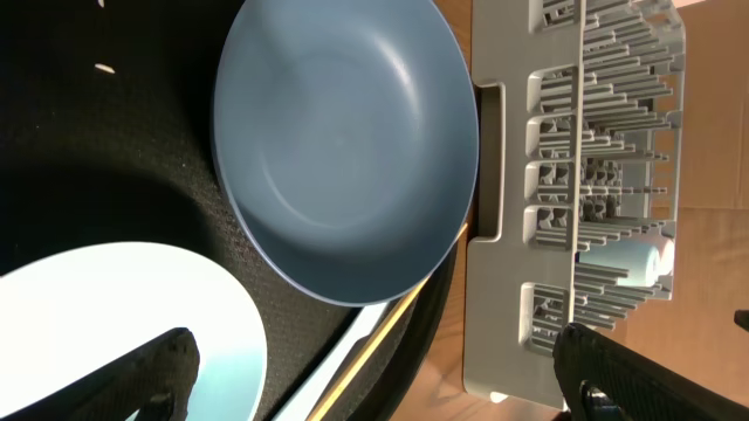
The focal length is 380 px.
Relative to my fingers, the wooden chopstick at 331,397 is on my left.
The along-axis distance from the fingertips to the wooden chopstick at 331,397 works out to 0.105 meters.
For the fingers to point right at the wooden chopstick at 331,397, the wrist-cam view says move down.
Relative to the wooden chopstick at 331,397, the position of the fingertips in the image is higher.
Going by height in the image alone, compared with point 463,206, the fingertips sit lower.
